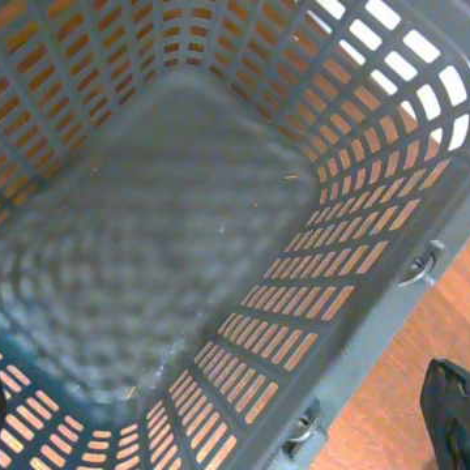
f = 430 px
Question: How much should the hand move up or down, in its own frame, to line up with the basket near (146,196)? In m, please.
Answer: 0.091 meters down

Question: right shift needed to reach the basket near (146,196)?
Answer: No

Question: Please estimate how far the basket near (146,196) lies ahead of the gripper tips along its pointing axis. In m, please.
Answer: 0.361 meters

